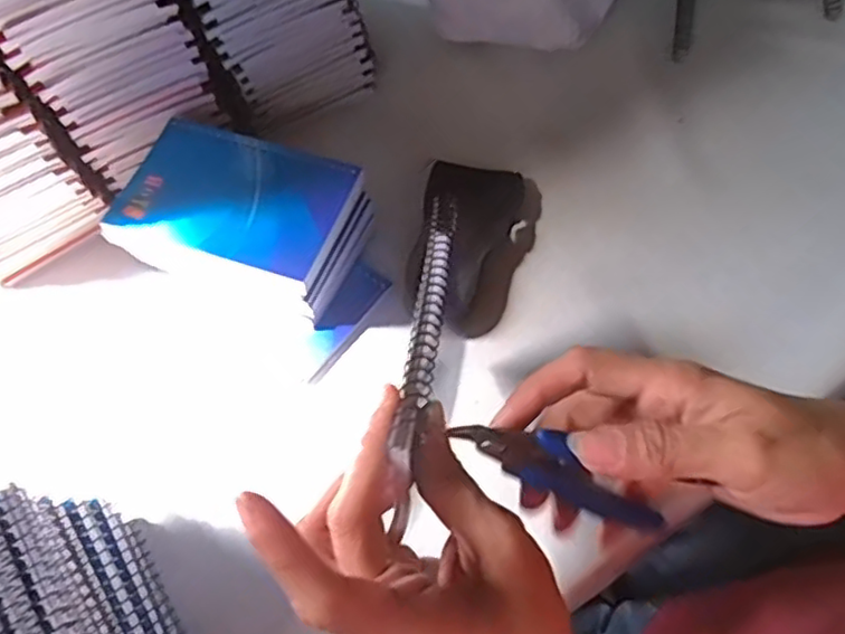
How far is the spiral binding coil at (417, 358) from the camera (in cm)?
30.4
